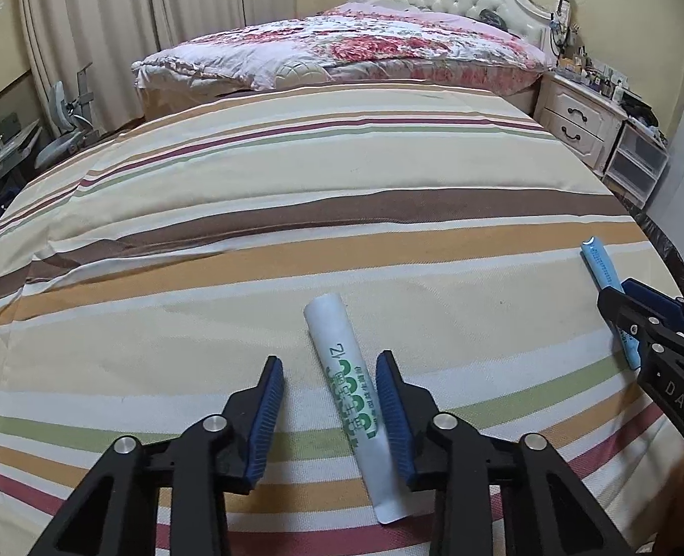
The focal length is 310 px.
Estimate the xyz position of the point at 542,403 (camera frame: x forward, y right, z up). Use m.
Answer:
(0.109, 0.091, -0.055)

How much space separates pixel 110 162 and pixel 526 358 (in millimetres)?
410

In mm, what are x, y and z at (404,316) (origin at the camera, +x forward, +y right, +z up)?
(139, 29, -17)

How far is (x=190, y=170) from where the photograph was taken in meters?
0.225

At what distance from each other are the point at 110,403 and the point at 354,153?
9.12 inches

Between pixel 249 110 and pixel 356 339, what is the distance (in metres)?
0.293

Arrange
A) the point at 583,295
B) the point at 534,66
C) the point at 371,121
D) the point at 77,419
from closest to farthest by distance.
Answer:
the point at 77,419
the point at 583,295
the point at 371,121
the point at 534,66

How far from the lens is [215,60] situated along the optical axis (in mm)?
587

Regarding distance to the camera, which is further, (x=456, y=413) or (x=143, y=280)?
(x=143, y=280)

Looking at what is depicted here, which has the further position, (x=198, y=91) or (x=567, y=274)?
(x=198, y=91)

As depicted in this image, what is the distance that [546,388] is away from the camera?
0.371 feet

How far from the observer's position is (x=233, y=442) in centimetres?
7.2

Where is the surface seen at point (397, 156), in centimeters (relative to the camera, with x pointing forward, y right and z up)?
(22.4, 4.4, 9.4)

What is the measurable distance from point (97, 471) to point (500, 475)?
10.6 cm

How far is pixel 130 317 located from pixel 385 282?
137 mm

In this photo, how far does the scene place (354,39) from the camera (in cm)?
61.9

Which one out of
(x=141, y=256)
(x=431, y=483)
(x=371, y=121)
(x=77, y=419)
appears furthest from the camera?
(x=371, y=121)

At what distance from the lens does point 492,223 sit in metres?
0.178

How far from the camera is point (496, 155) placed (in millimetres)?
232

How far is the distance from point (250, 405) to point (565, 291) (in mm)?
172

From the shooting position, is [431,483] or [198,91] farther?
[198,91]

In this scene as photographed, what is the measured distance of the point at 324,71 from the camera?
44.6 centimetres

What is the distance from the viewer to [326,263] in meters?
0.159
